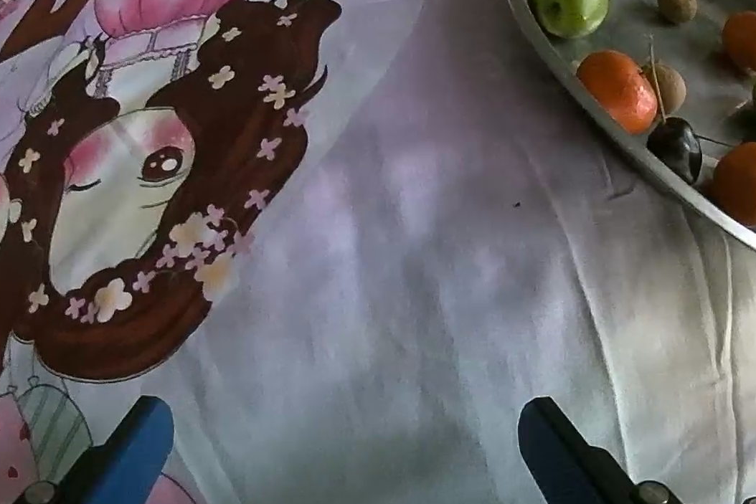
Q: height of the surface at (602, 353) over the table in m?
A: approximately 0.000 metres
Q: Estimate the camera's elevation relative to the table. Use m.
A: approximately 0.143 metres
